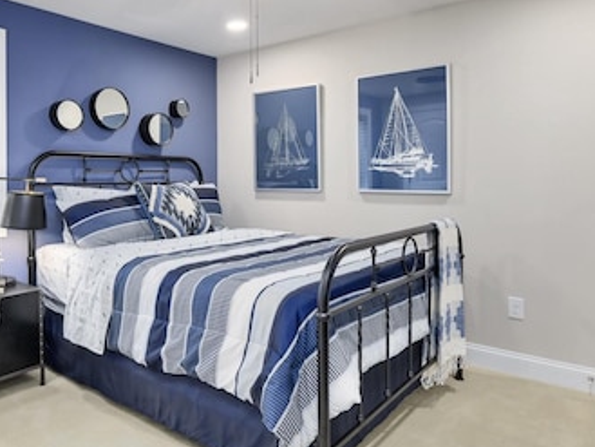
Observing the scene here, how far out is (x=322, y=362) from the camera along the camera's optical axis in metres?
1.93

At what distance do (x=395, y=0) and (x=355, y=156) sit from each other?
3.89 ft

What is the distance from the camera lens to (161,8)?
10.7 feet

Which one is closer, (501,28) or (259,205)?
(501,28)

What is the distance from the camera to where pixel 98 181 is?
370cm

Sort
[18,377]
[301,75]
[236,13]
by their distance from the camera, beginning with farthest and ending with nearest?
[301,75] > [236,13] > [18,377]

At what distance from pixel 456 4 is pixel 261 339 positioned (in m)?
2.79

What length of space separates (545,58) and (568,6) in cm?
32

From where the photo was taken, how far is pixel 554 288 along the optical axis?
350cm

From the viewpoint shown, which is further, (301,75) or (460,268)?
(301,75)

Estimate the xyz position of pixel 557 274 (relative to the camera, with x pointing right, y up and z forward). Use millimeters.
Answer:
(1541, -287, 3477)

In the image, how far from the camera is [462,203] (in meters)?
3.72

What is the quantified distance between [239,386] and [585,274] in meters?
2.36

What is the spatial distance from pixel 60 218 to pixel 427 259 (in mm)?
2447

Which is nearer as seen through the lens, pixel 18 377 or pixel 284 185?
pixel 18 377

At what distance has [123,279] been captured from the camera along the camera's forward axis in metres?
2.57

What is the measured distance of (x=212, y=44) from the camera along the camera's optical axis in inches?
169

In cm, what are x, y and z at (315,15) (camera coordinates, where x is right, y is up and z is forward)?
(11, 155, 368)

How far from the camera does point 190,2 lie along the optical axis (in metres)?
3.21

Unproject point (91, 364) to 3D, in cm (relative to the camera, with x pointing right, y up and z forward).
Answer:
(-122, -83, 283)

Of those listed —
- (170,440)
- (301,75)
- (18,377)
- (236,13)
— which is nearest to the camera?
(170,440)

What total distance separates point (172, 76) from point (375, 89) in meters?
1.76

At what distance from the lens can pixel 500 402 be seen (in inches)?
124
